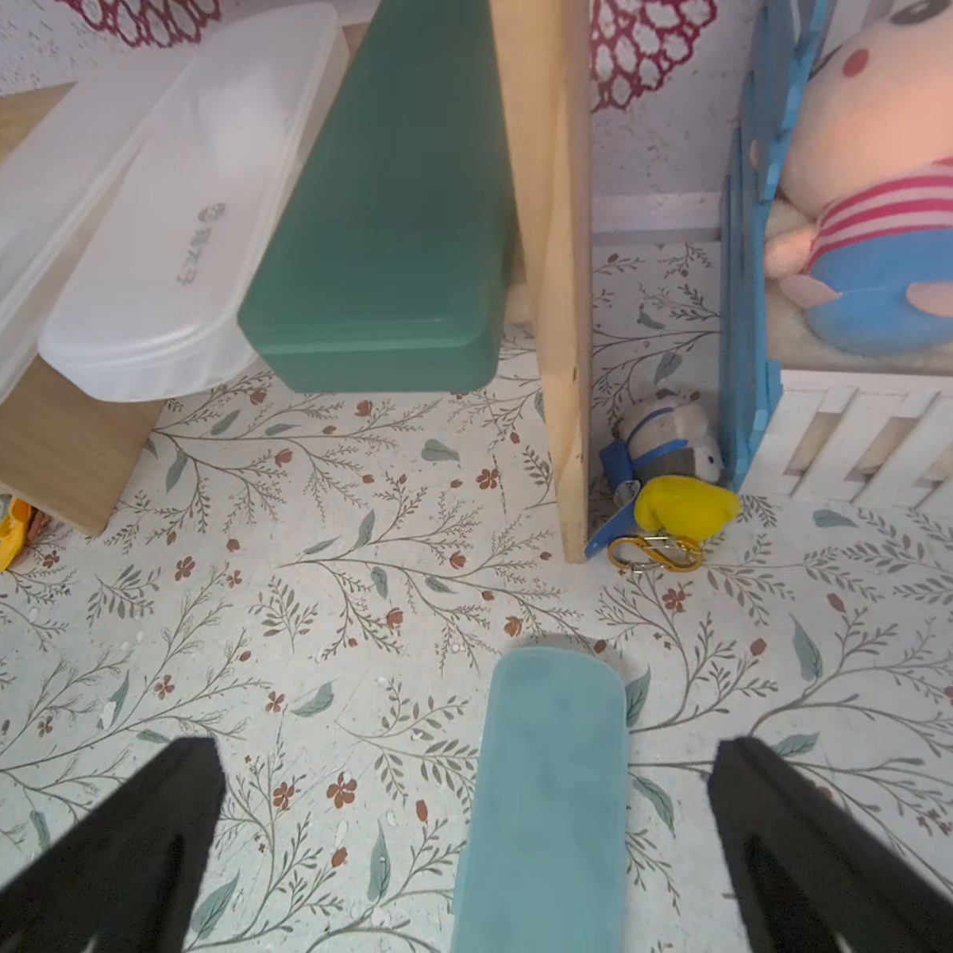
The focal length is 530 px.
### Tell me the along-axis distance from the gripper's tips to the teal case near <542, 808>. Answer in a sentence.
The approach depth from the fingertips to the teal case near <542, 808> is about 10.7 cm.

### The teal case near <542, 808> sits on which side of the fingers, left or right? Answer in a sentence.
Relative to my fingers, the teal case near <542, 808> is on my right.

